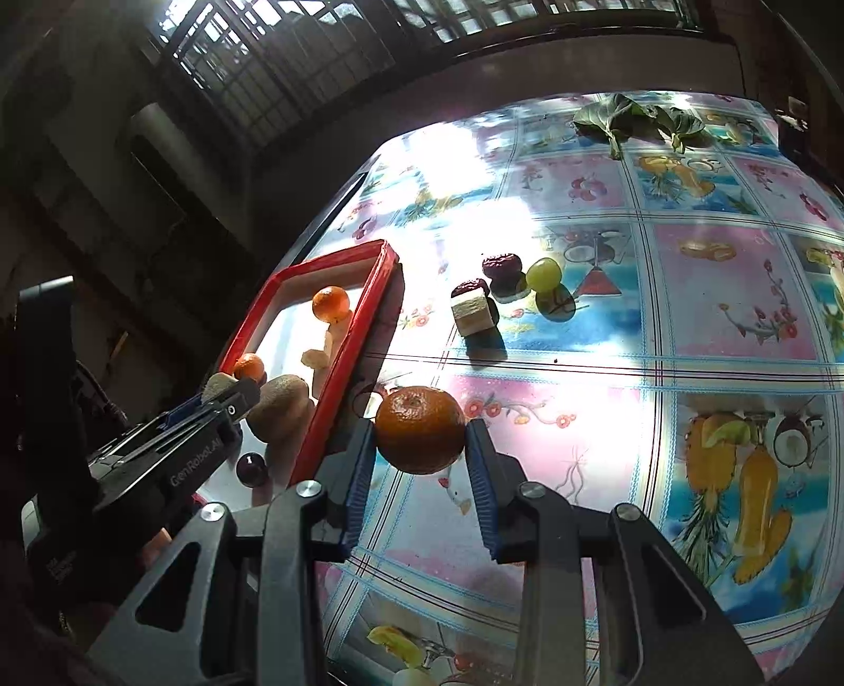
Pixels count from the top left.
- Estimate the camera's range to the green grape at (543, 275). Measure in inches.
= 8.1
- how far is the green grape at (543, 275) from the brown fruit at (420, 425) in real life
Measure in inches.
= 5.8
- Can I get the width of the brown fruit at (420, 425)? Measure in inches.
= 1.3
